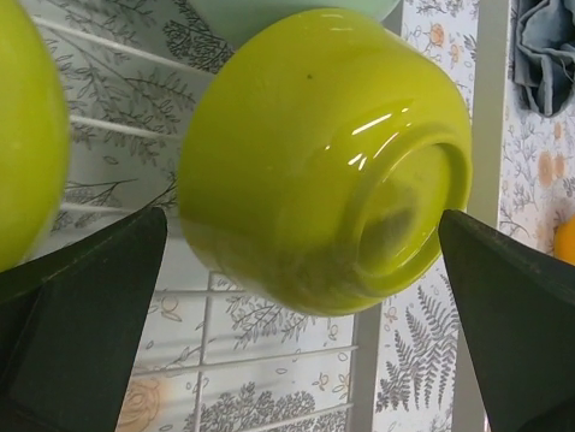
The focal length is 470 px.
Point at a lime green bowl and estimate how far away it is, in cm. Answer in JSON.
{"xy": [324, 165], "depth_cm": 12.7}
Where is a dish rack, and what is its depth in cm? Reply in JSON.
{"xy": [92, 9], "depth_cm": 18.6}
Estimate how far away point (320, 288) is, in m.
0.14
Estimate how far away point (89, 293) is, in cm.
10.0
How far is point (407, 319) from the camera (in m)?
0.33
